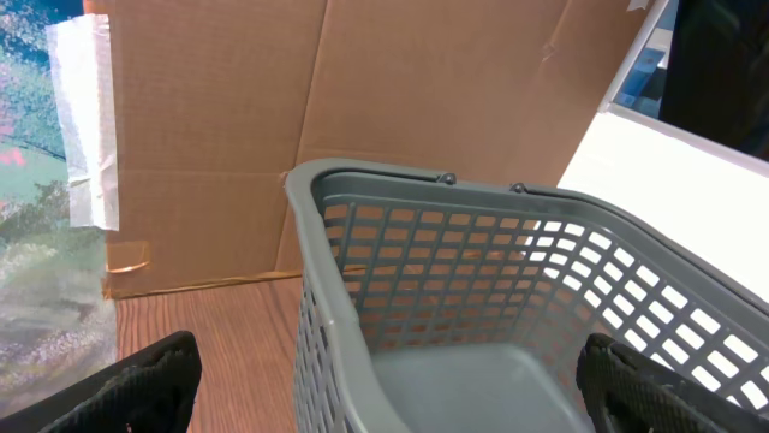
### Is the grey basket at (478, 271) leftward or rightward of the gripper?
Easy: right.

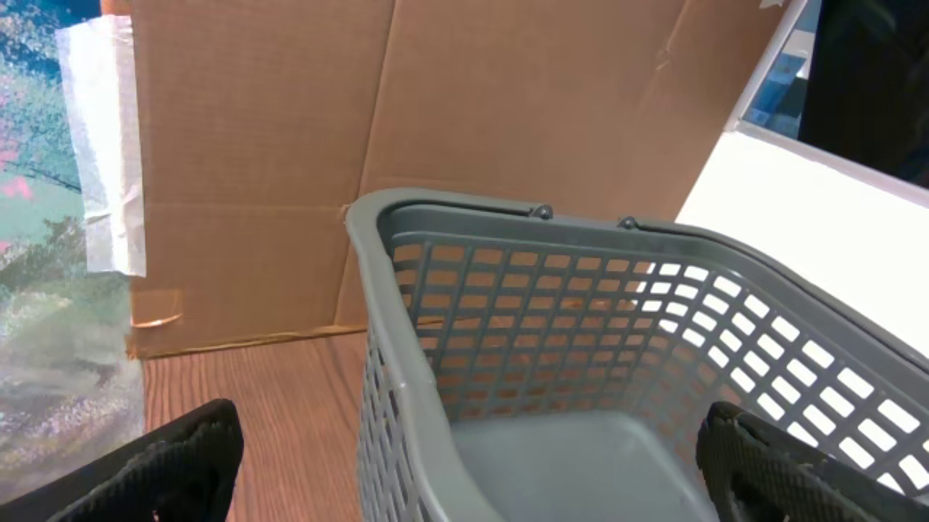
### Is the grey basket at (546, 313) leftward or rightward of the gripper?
Easy: right.

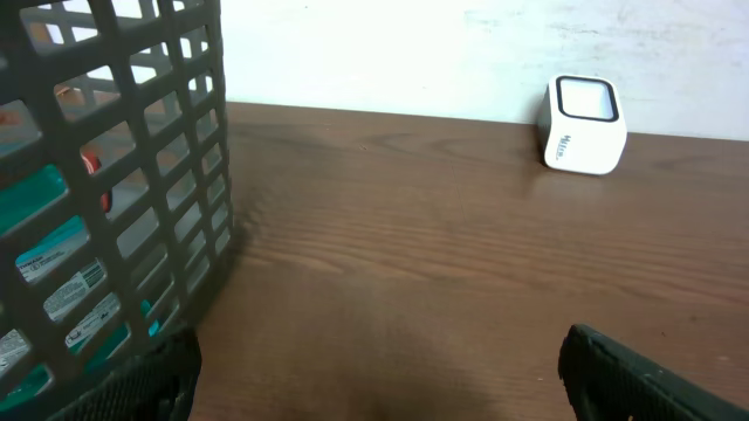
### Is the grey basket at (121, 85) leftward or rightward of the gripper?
Easy: left.

